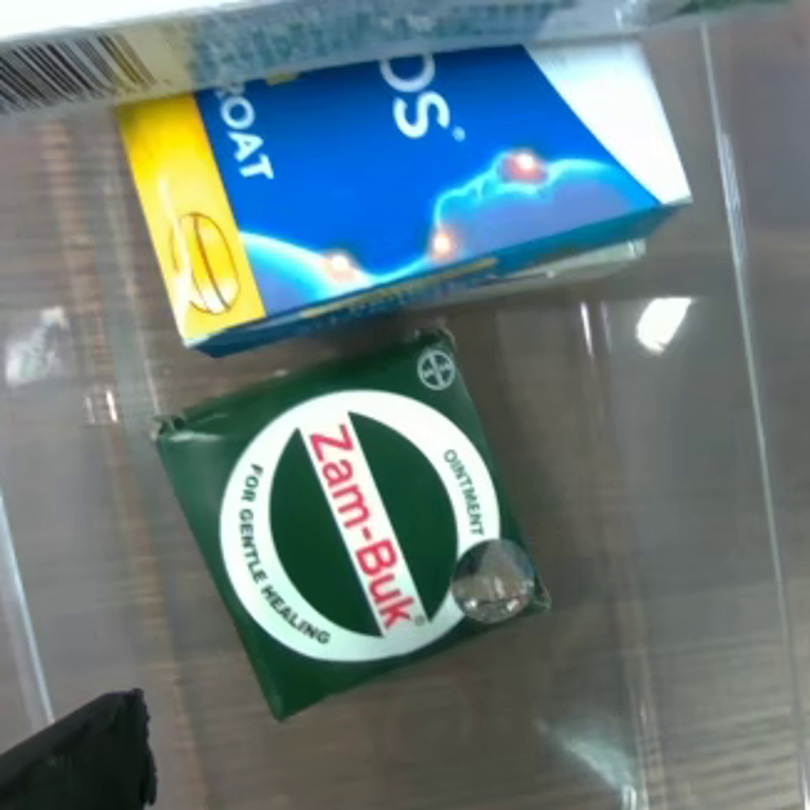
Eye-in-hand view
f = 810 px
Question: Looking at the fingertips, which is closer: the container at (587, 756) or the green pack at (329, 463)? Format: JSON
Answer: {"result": "green pack"}

